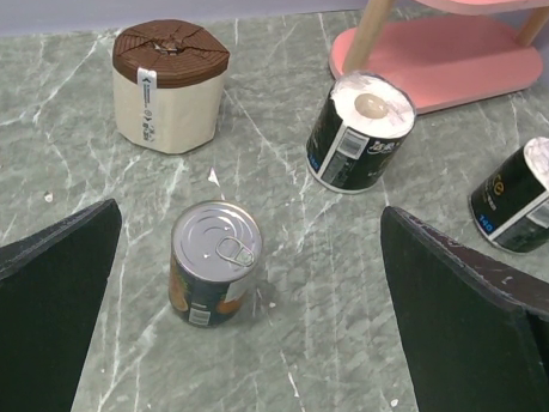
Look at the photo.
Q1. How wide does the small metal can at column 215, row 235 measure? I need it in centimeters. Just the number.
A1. 6.5

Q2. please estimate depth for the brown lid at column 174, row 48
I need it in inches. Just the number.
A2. 19.6

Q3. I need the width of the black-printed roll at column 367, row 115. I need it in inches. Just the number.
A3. 3.6

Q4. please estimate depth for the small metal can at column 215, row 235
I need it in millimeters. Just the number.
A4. 380

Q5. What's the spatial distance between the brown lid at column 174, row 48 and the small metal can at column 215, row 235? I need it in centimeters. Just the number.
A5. 22.2

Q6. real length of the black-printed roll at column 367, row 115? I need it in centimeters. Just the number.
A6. 14.1

